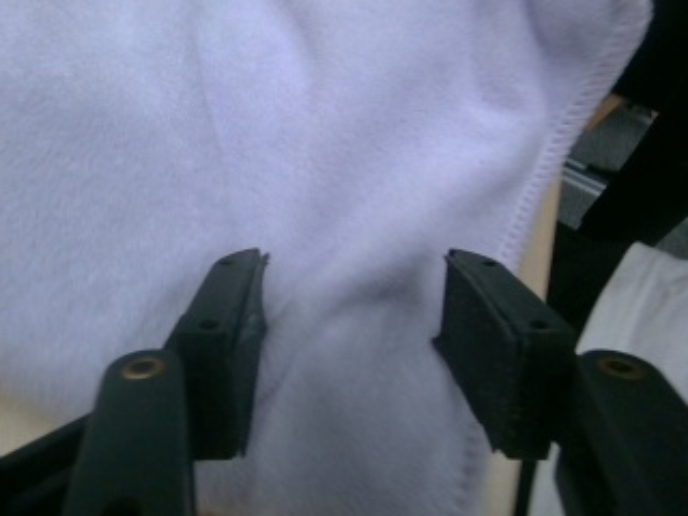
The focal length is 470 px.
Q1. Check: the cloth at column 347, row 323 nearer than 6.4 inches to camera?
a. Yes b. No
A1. a

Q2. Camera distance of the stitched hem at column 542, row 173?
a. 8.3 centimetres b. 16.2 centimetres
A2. b

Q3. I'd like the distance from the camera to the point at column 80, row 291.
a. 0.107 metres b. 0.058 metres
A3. a

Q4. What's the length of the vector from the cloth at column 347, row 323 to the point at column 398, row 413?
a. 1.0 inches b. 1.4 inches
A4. a

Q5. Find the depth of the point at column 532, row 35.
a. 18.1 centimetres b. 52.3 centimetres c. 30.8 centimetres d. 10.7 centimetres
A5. a

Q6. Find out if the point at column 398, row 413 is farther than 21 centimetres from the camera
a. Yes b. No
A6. b

